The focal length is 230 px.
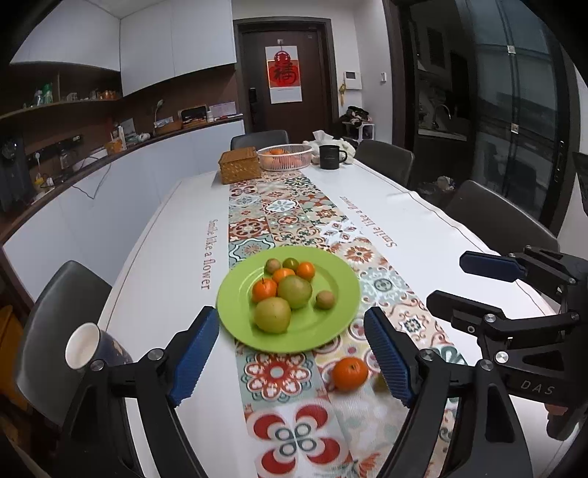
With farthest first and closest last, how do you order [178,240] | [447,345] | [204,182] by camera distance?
1. [204,182]
2. [178,240]
3. [447,345]

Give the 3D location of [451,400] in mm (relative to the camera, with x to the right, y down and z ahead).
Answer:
(198, 185, 178)

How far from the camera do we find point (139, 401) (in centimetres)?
4.9

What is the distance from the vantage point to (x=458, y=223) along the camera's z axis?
19.09 inches

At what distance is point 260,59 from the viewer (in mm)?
1678

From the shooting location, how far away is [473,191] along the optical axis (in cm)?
46.5

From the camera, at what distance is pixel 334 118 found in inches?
80.90

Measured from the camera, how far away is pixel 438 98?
1927 millimetres

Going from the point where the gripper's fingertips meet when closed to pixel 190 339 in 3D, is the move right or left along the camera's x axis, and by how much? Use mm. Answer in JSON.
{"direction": "left", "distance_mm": 44}

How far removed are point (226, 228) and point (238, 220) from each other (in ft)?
0.147

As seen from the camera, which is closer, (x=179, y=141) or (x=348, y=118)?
(x=179, y=141)

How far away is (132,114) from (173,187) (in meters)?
1.509

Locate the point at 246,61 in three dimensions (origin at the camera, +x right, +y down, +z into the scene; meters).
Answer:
(-0.459, -1.905, 1.661)

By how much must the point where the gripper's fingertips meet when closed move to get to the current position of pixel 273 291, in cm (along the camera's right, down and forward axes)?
(-2.6, 2.5, 19.7)

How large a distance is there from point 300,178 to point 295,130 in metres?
1.733

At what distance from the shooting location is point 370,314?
0.107 meters

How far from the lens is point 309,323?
11.98 inches

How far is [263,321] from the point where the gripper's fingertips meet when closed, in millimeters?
158

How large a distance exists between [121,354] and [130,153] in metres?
1.648

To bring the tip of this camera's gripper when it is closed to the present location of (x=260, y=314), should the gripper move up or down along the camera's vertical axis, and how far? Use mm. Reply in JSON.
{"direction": "down", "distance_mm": 47}

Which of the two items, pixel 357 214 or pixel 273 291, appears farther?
pixel 357 214

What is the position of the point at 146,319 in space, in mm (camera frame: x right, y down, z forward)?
(-259, 124, 329)

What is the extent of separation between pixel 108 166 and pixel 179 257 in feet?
3.681

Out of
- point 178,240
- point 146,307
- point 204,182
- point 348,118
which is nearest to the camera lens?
point 146,307

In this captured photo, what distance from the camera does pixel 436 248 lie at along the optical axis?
42.1cm

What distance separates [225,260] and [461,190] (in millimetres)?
656

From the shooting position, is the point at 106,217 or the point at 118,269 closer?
the point at 106,217
